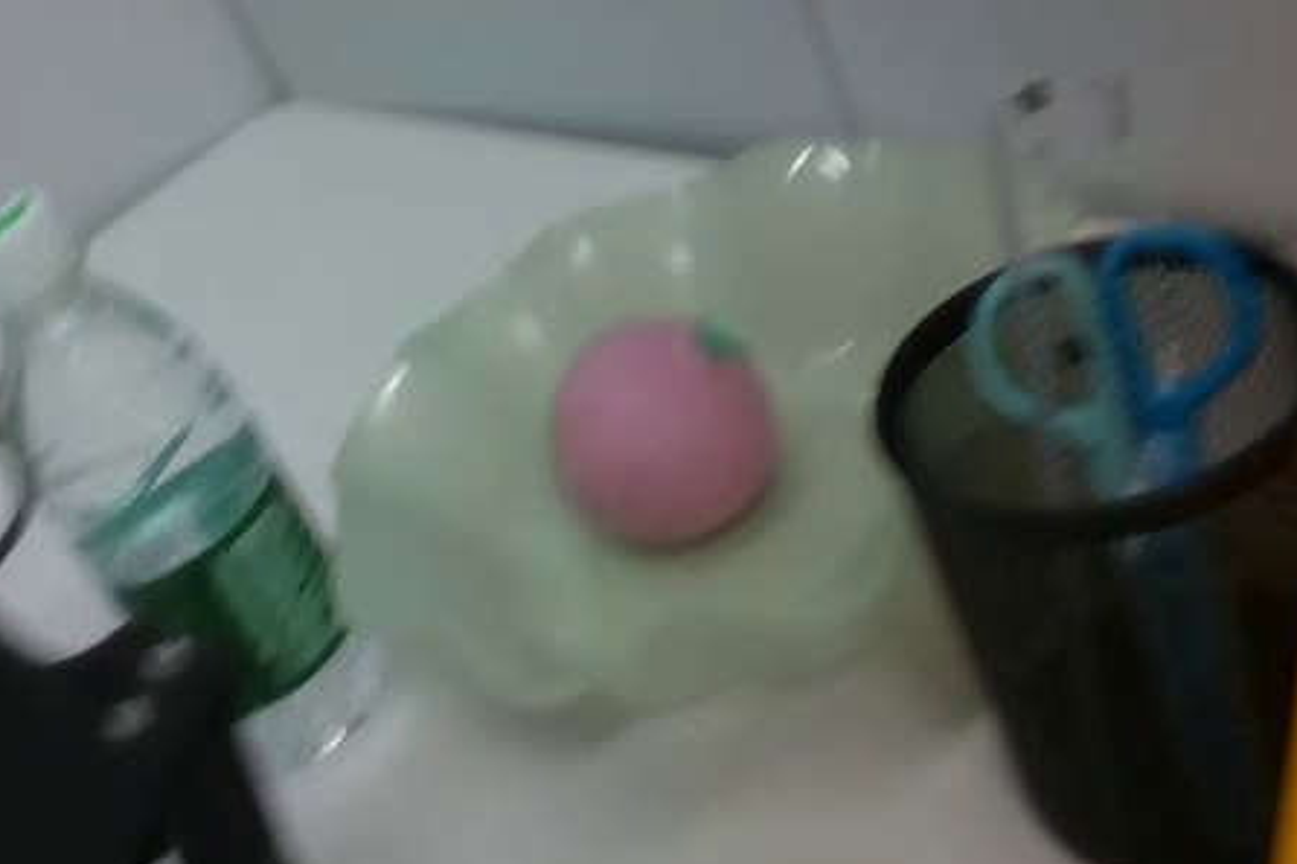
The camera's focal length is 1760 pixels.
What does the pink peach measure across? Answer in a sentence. It measures about 6cm.
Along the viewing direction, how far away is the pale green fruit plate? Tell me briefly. Approximately 52cm.
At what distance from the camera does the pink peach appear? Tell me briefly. Roughly 47cm from the viewpoint.
